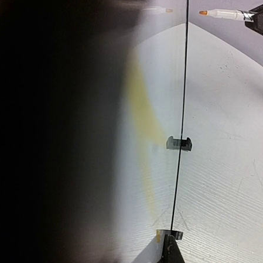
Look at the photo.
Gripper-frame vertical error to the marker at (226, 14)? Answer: up: 11.9 centimeters
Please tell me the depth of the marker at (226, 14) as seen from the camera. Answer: around 14.1 centimeters
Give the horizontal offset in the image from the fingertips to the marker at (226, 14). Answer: right: 5.6 centimeters
